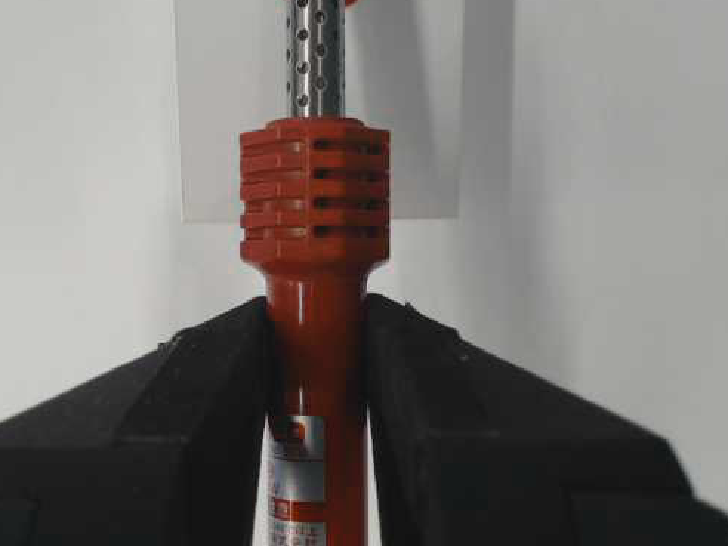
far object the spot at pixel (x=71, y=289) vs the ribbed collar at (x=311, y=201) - The spot at pixel (x=71, y=289)
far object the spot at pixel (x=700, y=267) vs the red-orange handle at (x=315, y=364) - The spot at pixel (x=700, y=267)
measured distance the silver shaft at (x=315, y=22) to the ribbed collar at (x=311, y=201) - 1.2 inches
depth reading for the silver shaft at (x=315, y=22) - 6.0 inches
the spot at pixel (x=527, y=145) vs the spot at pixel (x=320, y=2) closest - The spot at pixel (x=320, y=2)
